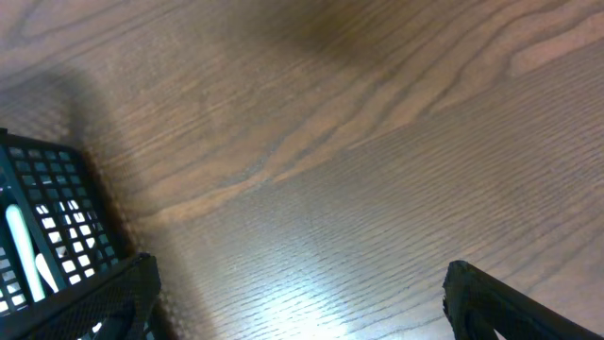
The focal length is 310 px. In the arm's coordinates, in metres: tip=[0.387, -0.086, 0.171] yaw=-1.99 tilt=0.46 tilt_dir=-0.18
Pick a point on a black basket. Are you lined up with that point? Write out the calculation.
Black basket: at (47, 183)
Spot straight below the gripper: (324, 211)
Gap right in the image ≈ -0.220 m
Gap up in the image ≈ 0.025 m
Image right, in the arm's axes = (cos(yaw), sin(yaw)) = (cos(-1.99), sin(-1.99)) = (-0.407, -0.913)
Image up, in the arm's axes = (-sin(yaw), cos(yaw)) = (0.913, -0.407)
Move = gap right · image right + gap up · image up = -0.220 · (-0.407, -0.913) + 0.025 · (0.913, -0.407) = (0.112, 0.191) m
Target = tip + move = (0.387, -0.086) + (0.112, 0.191) = (0.499, 0.105) m
Length of the move = √(0.112² + 0.191²) = 0.221 m
Lined up (within 0.02 m)? 0.221 ≥ 0.02, so no
